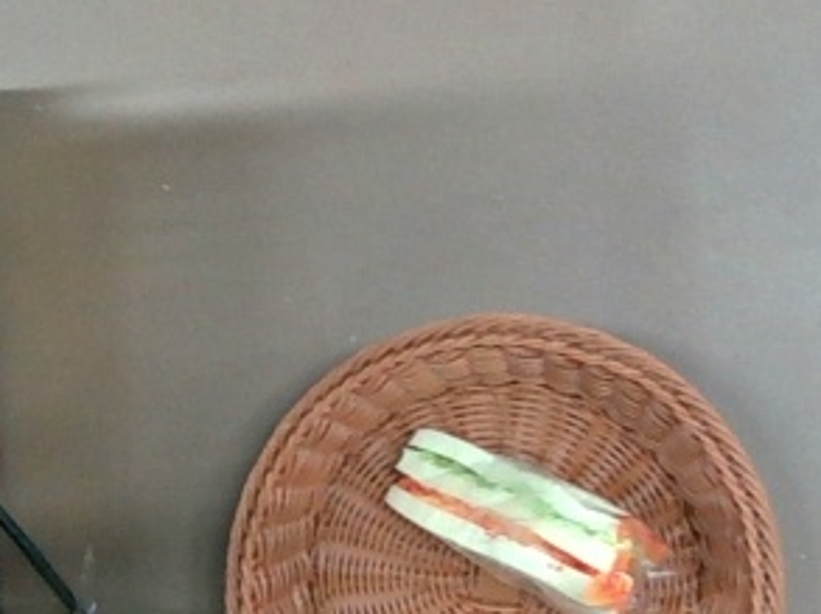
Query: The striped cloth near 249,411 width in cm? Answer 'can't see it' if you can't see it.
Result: can't see it
Query: Determine the physical width of the sandwich wedge near 522,520. Report lengths in cm. Answer 'can't see it' if you can't see it.
Result: 4.9 cm
